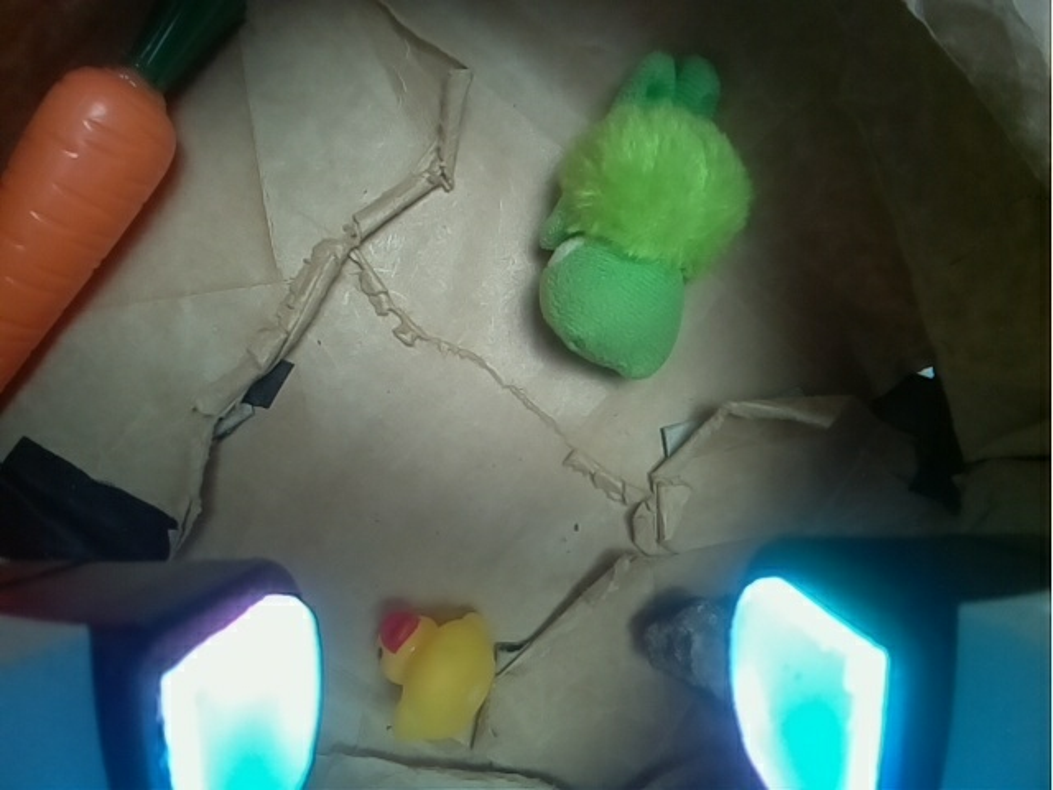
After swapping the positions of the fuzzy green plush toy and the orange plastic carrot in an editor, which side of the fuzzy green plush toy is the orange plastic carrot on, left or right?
Right
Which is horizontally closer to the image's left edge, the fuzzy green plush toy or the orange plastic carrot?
The orange plastic carrot
